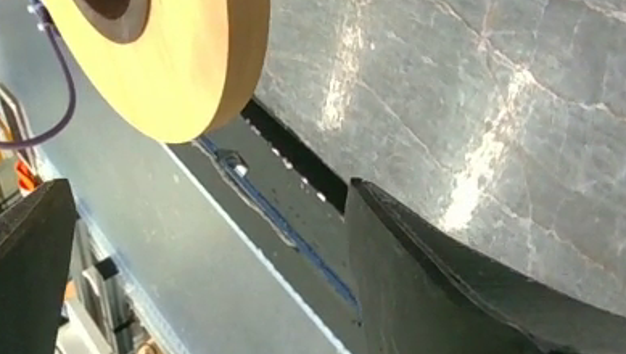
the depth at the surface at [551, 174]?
about 28.9 centimeters
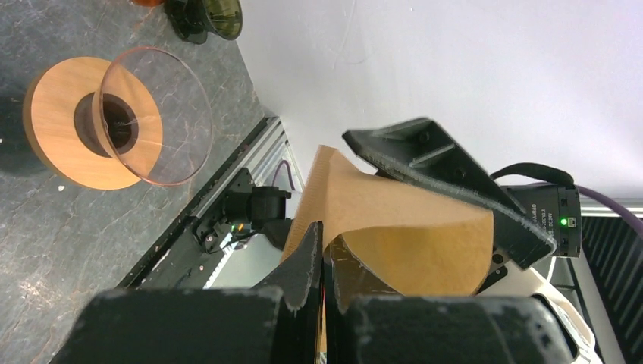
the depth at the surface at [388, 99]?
about 75.9 centimeters
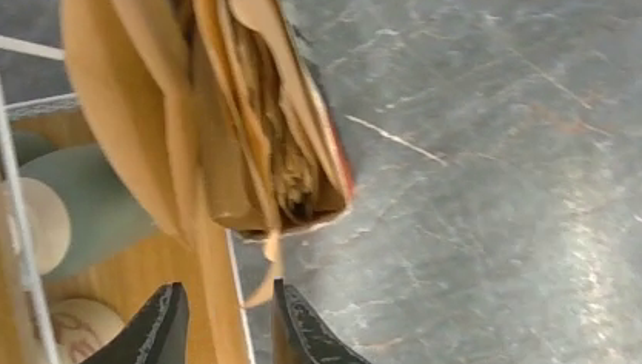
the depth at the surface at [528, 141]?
about 42.9 centimeters
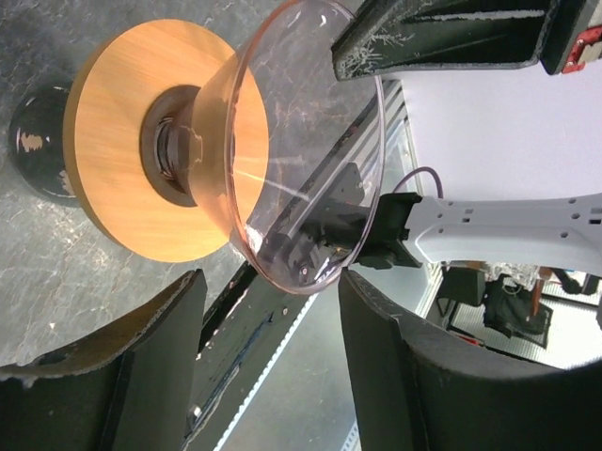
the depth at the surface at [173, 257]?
about 20.6 centimeters
